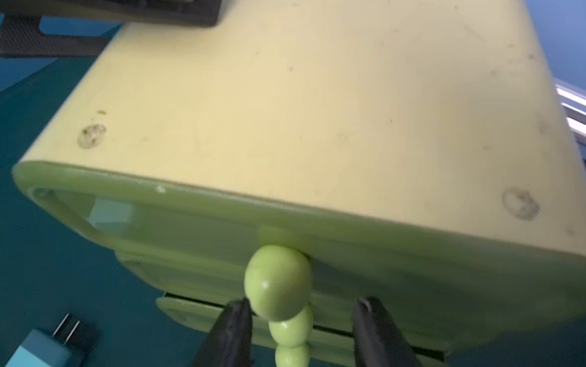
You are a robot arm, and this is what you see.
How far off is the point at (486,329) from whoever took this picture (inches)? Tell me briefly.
The point at (486,329) has a depth from the camera of 5.7 inches.
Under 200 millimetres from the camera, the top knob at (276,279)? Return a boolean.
true
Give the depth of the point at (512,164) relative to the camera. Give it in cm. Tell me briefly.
The camera is separated from the point at (512,164) by 11.0 centimetres.
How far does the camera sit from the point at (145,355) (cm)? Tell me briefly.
Seen from the camera, the point at (145,355) lies at a depth of 29.1 centimetres.
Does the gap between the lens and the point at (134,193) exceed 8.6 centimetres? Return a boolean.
true
